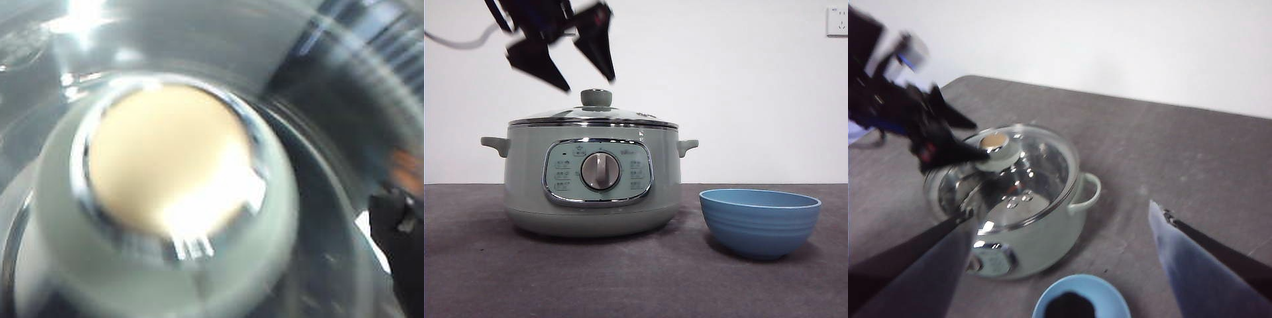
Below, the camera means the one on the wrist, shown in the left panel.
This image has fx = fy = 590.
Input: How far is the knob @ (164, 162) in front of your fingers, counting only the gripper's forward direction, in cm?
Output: approx. 1.1 centimetres
